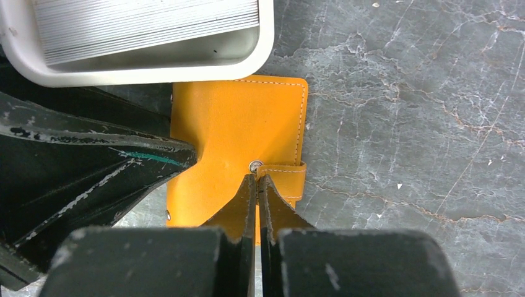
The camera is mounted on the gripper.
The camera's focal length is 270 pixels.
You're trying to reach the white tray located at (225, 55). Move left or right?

Left.

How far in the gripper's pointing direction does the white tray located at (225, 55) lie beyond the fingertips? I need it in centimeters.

About 2.0 centimeters.

